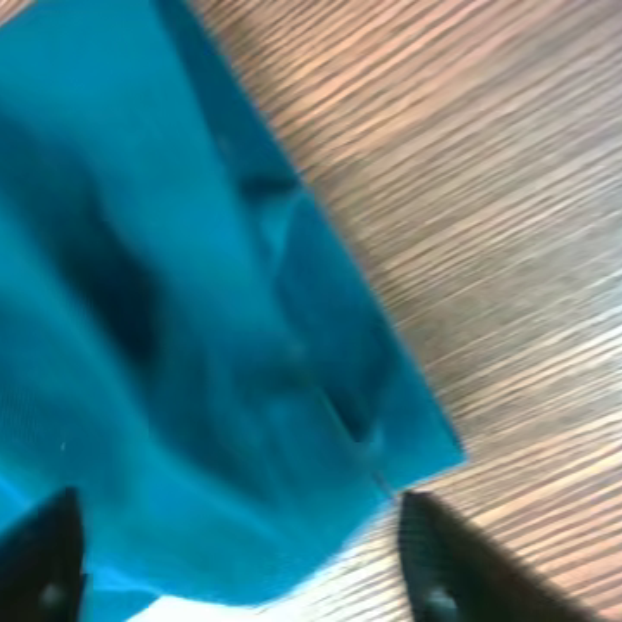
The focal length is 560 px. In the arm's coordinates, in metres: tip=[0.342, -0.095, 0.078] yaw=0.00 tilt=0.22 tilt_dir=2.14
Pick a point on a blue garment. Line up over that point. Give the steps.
Blue garment: at (38, 296)
Going straight down, the gripper lands at: (278, 399)
Offset right in the image: about -0.064 m
Offset up in the image: about 0.024 m
Image right, in the arm's axes = (cos(yaw), sin(yaw)) = (cos(0.00), sin(0.00)) = (1.000, 0.000)
Image up, in the arm's axes = (-sin(yaw), cos(yaw)) = (0.000, 1.000)
Move = offset right * image right + offset up * image up = -0.064 * (1.000, 0.000) + 0.024 * (0.000, 1.000) = (-0.064, 0.024) m
New position = tip + move = (0.342, -0.095) + (-0.064, 0.024) = (0.278, -0.071) m
Length of the move = sqrt((-0.064)^2 + 0.024^2) = 0.068 m
Lined up before the move (within 0.02 m)? 0.068 >= 0.02, so no
